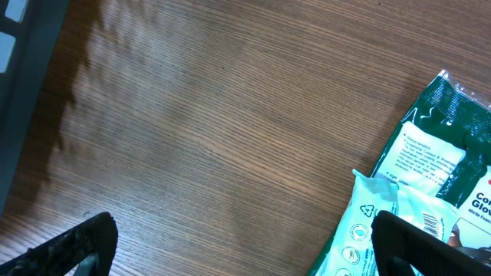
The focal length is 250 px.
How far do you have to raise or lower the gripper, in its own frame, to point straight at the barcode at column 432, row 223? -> It's 6.4 centimeters down.
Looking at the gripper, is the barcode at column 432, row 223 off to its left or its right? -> Right, I think.
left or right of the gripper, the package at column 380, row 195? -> right
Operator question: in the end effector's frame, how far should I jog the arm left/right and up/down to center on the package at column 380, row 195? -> Go 9.9 centimeters right and 4.5 centimeters down.
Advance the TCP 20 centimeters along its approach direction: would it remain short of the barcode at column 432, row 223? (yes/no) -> no
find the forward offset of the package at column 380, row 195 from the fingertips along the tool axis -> About 7.4 centimeters along the axis.
